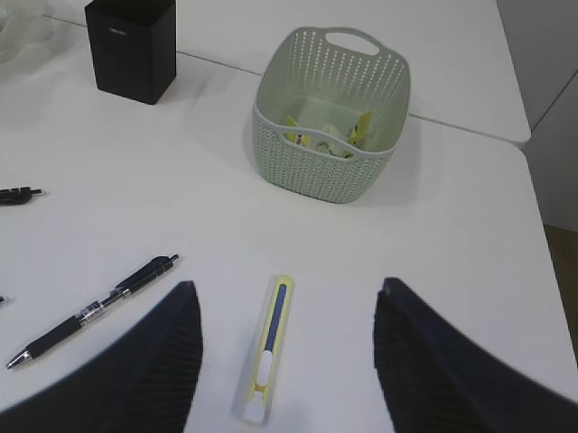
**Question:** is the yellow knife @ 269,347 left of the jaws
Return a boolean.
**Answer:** true

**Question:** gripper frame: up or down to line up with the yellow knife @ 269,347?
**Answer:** down

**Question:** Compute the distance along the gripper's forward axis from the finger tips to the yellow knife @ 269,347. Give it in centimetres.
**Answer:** 17.4

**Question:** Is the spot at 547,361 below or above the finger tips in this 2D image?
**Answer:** below

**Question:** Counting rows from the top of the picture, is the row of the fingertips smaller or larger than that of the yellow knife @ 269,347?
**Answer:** smaller

